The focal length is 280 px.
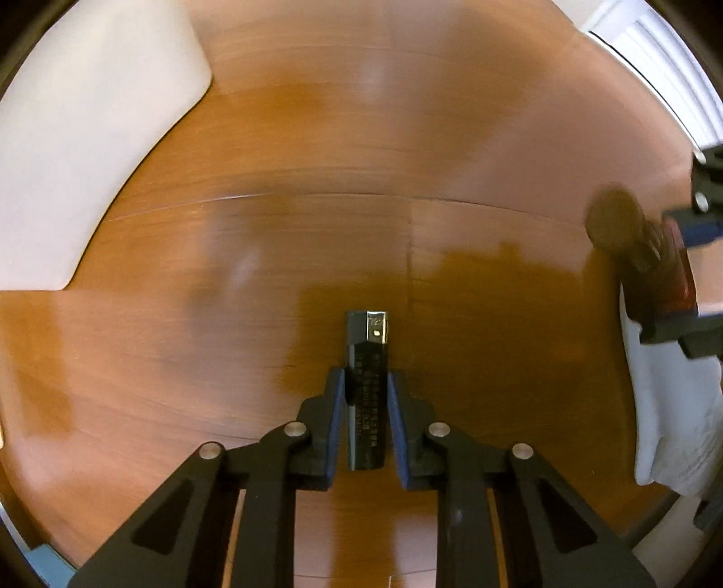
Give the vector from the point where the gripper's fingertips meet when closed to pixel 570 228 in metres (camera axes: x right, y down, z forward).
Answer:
(0.131, -0.083, 0.001)

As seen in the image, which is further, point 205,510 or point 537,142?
point 537,142

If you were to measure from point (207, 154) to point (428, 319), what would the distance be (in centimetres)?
14.4

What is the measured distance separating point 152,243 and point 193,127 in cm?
7.3

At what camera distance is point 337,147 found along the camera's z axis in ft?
0.402

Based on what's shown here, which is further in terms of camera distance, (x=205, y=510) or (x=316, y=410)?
(x=316, y=410)

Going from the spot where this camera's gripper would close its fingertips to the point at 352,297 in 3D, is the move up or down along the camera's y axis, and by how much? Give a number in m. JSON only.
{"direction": "up", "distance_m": 0.039}

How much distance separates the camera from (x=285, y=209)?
121 millimetres

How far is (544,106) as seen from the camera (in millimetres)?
133

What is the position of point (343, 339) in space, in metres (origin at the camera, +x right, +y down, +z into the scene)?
(-0.008, 0.014, 0.121)

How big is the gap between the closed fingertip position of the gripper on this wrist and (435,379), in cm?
3.6

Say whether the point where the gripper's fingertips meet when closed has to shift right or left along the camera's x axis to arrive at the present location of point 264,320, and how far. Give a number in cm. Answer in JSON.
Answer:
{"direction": "left", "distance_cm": 4.4}

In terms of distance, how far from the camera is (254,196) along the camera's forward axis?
0.120m

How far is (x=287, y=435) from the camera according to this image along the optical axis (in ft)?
0.245

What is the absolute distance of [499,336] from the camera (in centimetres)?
12.5

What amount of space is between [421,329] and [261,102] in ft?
0.495

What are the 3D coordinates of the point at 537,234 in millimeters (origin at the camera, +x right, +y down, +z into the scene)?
(99, -41, 129)

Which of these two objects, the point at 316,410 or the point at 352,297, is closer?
the point at 316,410

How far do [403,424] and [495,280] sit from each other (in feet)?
0.279

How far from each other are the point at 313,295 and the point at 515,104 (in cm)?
18.6

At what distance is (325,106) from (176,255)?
11.1 centimetres

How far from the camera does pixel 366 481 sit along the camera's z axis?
0.118 metres

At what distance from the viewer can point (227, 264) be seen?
119 mm

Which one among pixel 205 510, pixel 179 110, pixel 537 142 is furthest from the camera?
pixel 537 142

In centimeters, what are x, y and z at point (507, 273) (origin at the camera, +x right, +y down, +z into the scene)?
(7.5, -1.7, 12.7)

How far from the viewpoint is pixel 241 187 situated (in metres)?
0.119

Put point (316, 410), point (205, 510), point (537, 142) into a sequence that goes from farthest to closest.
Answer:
point (537, 142)
point (316, 410)
point (205, 510)
